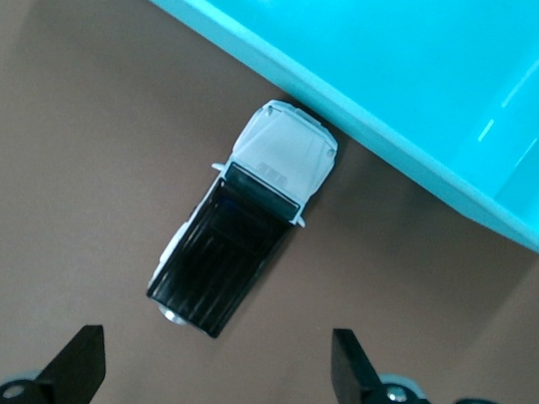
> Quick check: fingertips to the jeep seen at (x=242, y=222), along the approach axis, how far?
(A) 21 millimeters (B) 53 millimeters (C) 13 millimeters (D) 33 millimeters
D
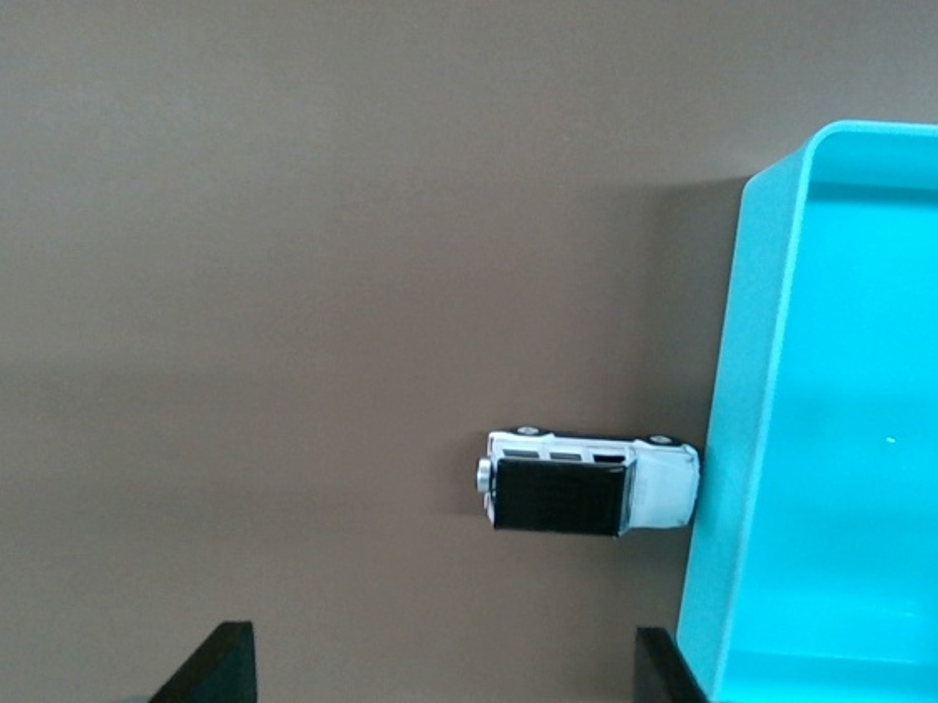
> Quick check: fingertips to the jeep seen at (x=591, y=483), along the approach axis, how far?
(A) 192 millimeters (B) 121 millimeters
A
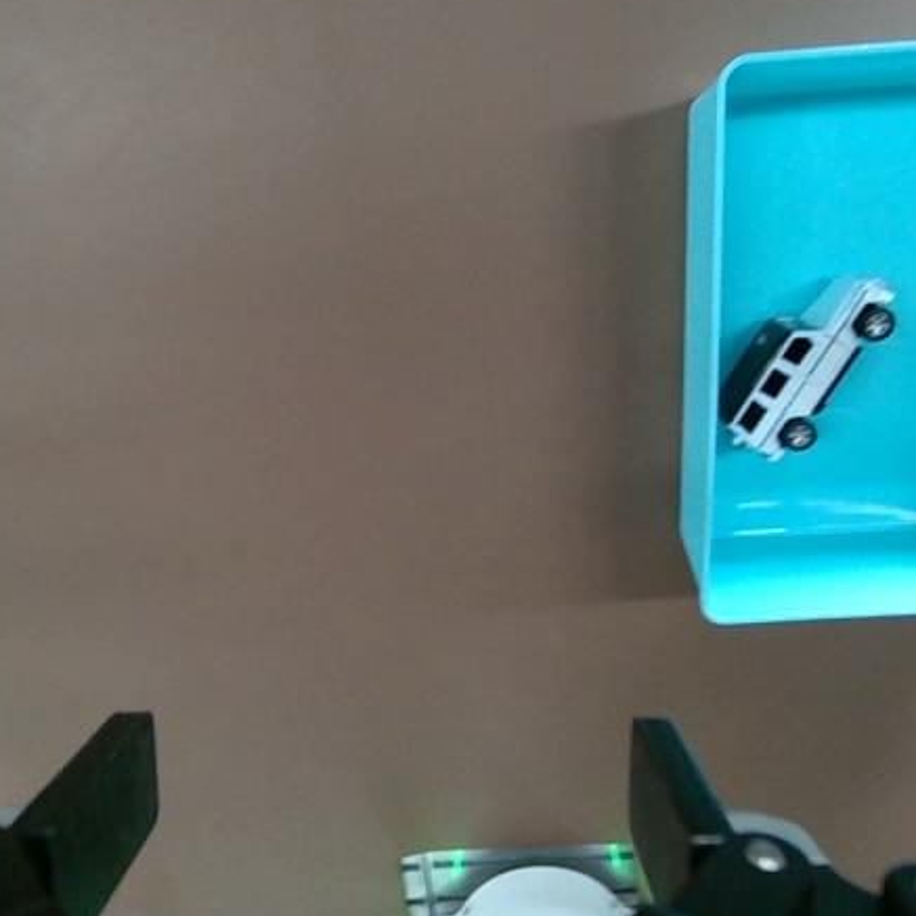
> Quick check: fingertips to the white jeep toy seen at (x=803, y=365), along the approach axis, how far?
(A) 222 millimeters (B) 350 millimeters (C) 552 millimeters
B
